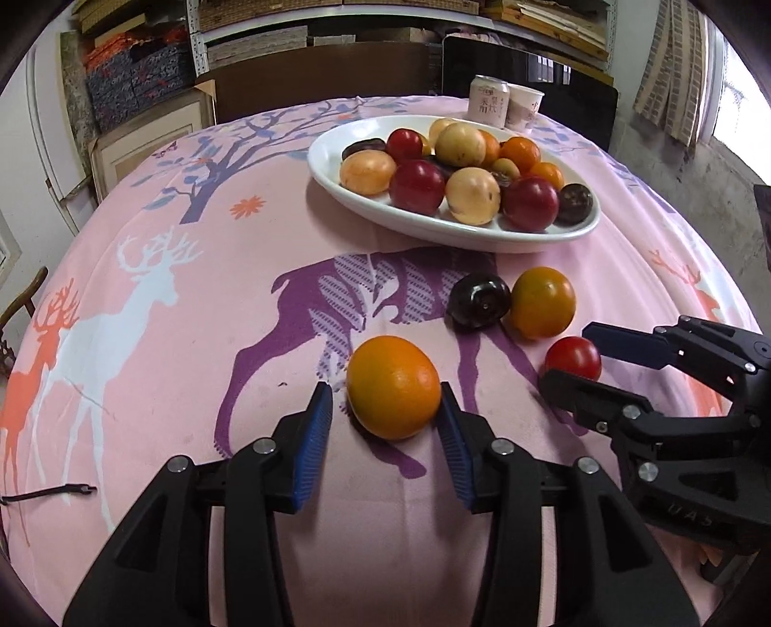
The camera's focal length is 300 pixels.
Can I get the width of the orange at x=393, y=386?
1.3 inches.

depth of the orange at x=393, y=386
3.9 inches.

